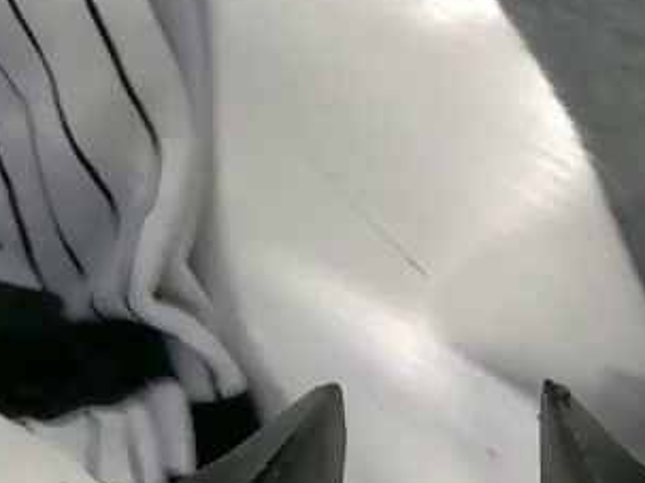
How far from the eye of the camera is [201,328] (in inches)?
7.95

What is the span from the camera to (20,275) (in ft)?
0.71

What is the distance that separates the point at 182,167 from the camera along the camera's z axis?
0.600 feet

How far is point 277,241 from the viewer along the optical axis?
184 millimetres

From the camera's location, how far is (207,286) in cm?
20.2

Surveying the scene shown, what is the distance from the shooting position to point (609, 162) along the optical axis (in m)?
0.13

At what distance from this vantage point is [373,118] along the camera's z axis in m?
0.16

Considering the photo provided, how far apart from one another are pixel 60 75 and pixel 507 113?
0.10 m

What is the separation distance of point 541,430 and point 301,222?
0.07 meters

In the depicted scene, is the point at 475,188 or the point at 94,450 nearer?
the point at 475,188

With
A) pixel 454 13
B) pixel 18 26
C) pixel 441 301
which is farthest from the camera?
pixel 18 26

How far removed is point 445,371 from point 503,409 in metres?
0.01

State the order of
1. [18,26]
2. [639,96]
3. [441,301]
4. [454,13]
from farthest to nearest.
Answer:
[18,26] → [441,301] → [454,13] → [639,96]

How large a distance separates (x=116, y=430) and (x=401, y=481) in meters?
0.07

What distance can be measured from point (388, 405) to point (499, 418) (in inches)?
1.07

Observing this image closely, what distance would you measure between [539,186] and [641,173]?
0.068ft

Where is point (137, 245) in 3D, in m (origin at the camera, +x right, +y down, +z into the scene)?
(-0.039, 0.001, 0.192)

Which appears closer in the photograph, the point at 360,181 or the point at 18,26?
the point at 360,181

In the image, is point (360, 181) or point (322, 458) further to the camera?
point (360, 181)

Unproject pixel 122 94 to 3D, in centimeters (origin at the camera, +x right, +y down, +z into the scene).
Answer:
(-4.0, -2.9, 18.2)

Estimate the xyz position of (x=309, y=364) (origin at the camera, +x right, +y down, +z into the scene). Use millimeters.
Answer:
(-3, 28, 192)

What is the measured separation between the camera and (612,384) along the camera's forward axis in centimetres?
14.7

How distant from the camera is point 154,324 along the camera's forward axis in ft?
0.65
